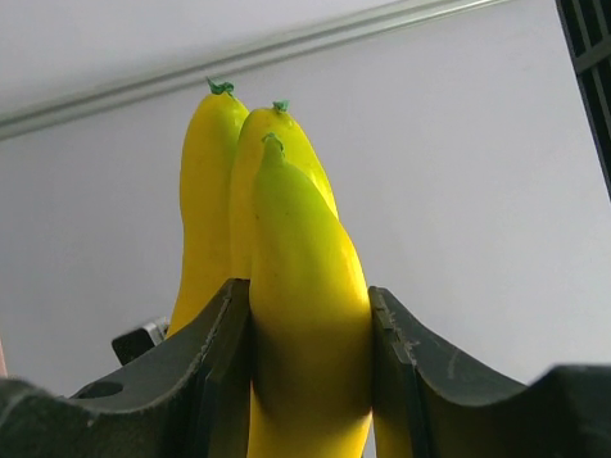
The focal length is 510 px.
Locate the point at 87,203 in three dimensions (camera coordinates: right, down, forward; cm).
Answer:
(-31.6, -3.7, 74.1)

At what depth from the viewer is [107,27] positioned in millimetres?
567

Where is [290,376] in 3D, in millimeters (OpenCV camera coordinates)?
(-3, 32, 110)

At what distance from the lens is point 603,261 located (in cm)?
75.0

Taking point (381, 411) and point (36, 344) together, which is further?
point (36, 344)

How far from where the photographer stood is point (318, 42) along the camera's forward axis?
0.719m

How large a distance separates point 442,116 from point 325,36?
0.206 m

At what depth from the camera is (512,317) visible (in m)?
0.749

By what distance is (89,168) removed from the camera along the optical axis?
74.1cm

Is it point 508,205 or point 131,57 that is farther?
point 508,205

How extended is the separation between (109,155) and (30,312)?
256mm

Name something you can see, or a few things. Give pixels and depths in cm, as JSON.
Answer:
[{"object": "bananas", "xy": [295, 309], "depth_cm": 10.8}]

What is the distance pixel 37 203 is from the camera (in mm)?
740

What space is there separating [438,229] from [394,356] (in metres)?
0.678

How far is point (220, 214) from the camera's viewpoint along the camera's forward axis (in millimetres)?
143

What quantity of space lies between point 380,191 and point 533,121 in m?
0.255

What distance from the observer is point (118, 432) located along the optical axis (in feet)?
0.155

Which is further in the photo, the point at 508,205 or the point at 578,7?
the point at 578,7
